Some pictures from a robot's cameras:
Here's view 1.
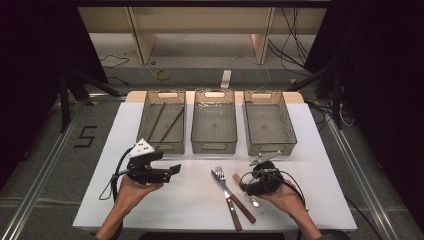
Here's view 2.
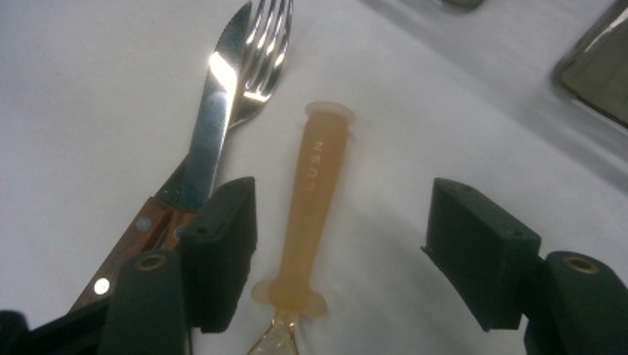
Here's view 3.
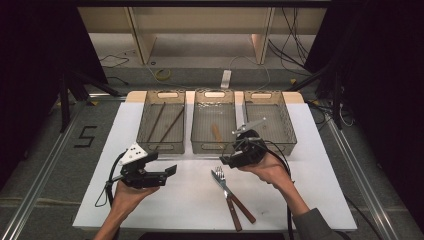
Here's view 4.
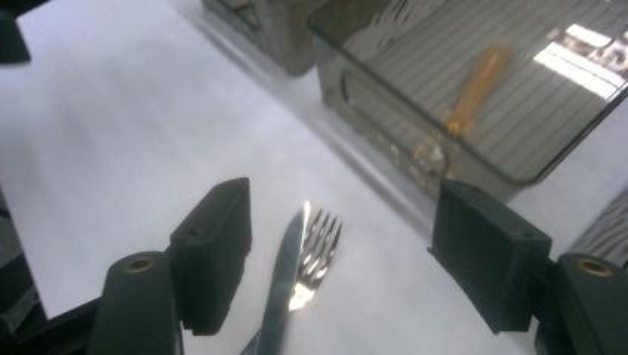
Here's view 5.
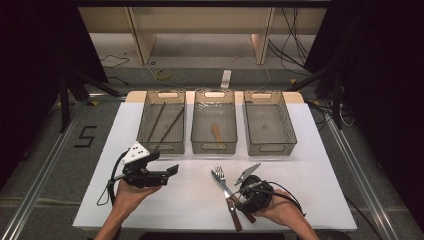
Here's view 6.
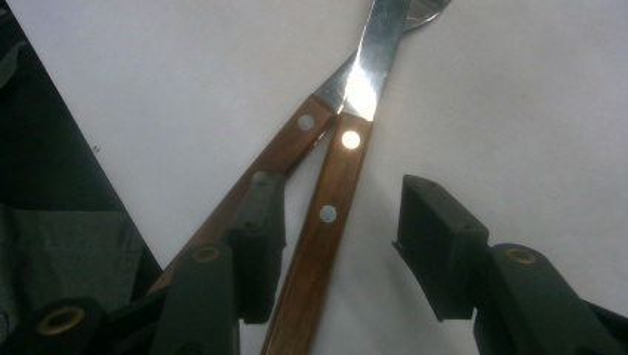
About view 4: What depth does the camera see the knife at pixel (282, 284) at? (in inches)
7.8
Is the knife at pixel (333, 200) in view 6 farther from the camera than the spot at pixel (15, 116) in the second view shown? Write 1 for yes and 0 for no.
0
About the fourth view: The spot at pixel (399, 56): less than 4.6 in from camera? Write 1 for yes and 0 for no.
0
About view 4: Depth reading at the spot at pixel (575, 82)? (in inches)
9.3
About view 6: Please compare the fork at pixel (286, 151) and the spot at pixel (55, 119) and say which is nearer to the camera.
fork at pixel (286, 151)
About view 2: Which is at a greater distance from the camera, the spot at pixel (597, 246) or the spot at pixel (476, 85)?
spot at pixel (476, 85)
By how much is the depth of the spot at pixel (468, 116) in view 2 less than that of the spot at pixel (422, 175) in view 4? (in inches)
2.5
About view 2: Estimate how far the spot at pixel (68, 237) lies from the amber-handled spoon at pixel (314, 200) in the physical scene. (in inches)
4.4
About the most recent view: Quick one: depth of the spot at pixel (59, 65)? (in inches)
5.5
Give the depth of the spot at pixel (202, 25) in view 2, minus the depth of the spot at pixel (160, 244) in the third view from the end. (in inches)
-2.3
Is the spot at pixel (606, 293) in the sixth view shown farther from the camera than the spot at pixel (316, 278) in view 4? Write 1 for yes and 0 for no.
0
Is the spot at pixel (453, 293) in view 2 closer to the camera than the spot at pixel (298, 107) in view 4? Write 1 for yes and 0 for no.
1
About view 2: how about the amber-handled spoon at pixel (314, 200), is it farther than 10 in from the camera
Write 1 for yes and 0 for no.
0
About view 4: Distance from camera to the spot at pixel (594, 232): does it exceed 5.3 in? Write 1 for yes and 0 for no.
1
